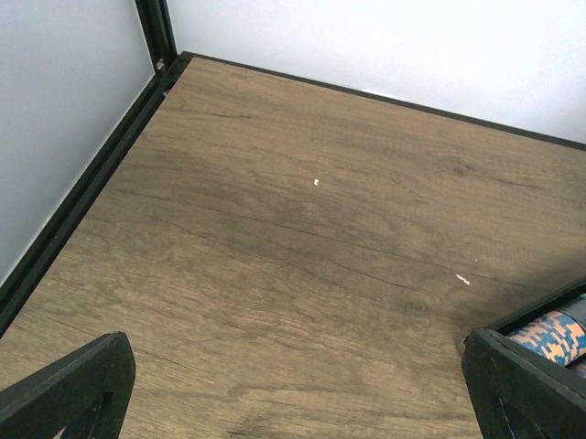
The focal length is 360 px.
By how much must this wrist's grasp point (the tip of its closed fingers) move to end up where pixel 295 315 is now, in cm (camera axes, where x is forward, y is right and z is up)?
(22.8, -0.2, -4.9)

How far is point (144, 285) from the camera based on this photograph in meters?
0.325

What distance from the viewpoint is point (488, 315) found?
339mm

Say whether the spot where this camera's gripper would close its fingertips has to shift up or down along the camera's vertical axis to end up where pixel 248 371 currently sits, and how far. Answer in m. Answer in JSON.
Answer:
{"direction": "down", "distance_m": 0.089}

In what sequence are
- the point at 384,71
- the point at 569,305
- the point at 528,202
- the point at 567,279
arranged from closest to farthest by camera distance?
the point at 569,305 → the point at 567,279 → the point at 528,202 → the point at 384,71

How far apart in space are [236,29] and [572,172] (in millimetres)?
477

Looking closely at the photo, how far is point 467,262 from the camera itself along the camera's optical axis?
36.7cm

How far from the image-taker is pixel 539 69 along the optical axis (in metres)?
0.429

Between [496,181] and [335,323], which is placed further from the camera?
[496,181]

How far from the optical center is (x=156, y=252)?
343mm

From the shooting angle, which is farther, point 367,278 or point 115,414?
point 367,278

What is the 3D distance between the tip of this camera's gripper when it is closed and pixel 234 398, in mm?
222

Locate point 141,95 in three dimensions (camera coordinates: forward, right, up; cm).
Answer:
(51.4, -22.4, 18.4)

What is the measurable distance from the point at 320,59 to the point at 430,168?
0.701 ft

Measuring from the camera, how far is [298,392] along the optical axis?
0.290 m

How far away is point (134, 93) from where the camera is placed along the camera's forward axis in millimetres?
507

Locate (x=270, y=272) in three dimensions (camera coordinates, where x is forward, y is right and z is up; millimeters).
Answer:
(343, -25, -47)

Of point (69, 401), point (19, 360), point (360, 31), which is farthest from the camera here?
point (360, 31)

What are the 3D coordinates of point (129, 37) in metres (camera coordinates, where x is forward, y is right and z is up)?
(0.468, -0.220, 0.245)

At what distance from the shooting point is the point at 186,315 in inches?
12.40

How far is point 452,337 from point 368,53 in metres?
0.359

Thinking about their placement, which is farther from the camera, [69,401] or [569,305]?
[569,305]

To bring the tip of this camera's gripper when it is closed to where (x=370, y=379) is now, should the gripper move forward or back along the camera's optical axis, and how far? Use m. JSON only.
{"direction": "forward", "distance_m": 0.205}

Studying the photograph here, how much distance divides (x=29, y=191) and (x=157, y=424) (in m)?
0.272

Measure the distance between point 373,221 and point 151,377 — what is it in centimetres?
25.4

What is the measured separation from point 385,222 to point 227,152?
197mm

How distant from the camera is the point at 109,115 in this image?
466mm
